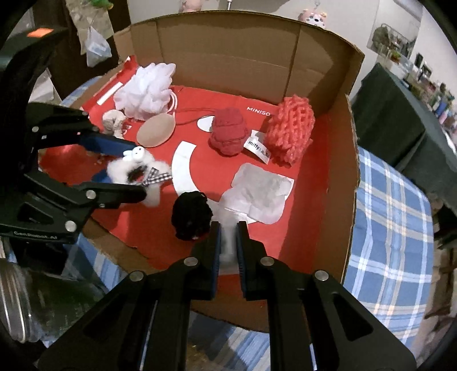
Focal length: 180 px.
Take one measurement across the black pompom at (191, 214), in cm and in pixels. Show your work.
True size: about 4.3 cm
Opposite edges: (186, 240), (197, 190)
Apparent size = sqrt((197 - 186)^2 + (240 - 190)^2) = 51 px
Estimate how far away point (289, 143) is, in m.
0.165
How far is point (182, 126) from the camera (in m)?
0.220
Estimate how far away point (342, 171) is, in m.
0.122
